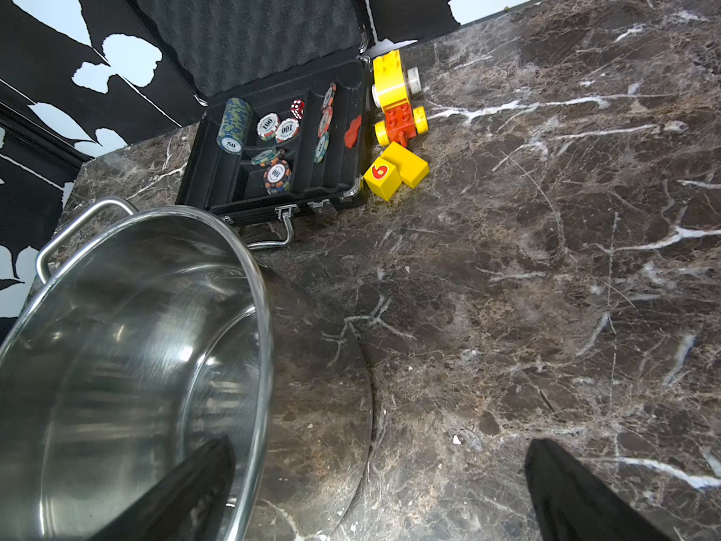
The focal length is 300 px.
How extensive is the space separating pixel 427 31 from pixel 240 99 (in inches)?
11.57

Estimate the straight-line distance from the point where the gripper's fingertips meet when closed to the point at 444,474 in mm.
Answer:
195

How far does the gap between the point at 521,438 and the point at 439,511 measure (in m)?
0.086

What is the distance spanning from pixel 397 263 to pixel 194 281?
0.203 metres

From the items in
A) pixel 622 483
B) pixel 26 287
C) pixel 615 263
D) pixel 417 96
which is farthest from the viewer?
pixel 26 287

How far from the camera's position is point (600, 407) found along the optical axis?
0.721 ft

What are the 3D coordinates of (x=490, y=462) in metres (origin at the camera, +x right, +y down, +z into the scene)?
(0.105, 0.144, 0.235)

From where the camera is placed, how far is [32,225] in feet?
2.113

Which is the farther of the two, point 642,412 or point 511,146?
point 511,146

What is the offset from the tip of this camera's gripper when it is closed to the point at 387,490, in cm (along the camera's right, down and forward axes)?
(1.9, 12.5, 16.4)

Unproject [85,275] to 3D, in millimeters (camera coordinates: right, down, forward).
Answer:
(-216, 4, 250)

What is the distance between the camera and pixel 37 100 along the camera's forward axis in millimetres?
601

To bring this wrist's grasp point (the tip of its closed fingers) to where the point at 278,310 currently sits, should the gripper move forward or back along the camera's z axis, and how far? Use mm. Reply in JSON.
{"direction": "forward", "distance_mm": 74}

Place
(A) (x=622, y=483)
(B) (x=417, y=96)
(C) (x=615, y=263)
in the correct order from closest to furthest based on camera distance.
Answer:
(A) (x=622, y=483) < (C) (x=615, y=263) < (B) (x=417, y=96)

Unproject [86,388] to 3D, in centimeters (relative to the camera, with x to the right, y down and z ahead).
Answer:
(-24.0, 9.7, 27.7)

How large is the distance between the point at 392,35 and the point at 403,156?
22.8cm

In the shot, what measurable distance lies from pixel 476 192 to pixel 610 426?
0.221 m

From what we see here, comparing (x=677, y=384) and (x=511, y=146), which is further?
(x=511, y=146)

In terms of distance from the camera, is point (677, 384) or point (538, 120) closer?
point (677, 384)

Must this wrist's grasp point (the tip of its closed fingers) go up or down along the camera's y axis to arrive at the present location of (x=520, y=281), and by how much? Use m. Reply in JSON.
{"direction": "up", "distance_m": 0.043}

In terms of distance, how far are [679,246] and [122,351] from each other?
1.629 ft

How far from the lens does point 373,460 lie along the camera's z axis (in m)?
0.270

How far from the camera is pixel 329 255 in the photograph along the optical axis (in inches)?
14.34

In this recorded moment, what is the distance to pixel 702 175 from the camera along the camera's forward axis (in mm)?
245

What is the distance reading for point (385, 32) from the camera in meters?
0.453

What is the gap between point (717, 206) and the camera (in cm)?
23.4

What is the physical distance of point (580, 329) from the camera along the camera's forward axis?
24.1 cm
